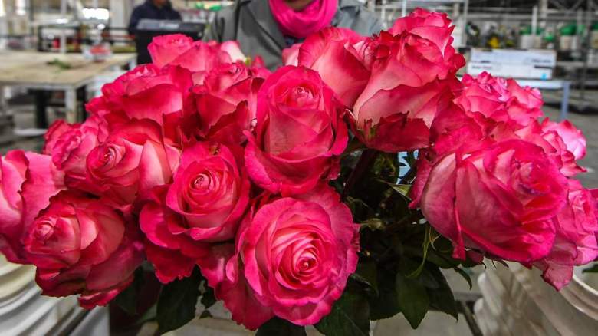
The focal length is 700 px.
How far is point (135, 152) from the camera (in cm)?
50.3
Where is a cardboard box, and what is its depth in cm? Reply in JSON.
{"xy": [513, 63], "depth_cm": 317.7}
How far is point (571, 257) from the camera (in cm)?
48.3
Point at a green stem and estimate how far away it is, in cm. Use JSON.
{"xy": [359, 170], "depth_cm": 55.7}
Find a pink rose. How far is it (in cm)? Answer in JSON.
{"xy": [287, 260], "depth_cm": 46.2}
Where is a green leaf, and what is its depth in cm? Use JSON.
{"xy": [178, 302], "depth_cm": 56.4}
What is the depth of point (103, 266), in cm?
51.3
